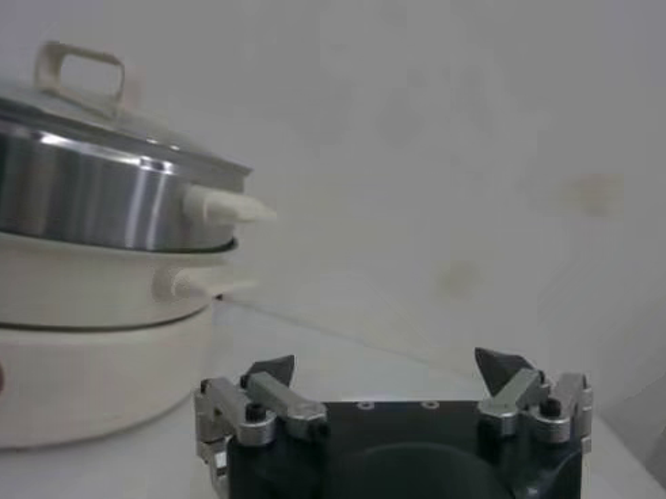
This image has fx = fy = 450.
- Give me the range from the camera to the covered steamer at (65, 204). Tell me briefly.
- Maybe 27.9cm.
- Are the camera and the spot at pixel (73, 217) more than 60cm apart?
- no
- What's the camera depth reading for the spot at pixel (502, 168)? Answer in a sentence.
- That's 63.6cm.
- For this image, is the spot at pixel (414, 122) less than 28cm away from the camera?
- no
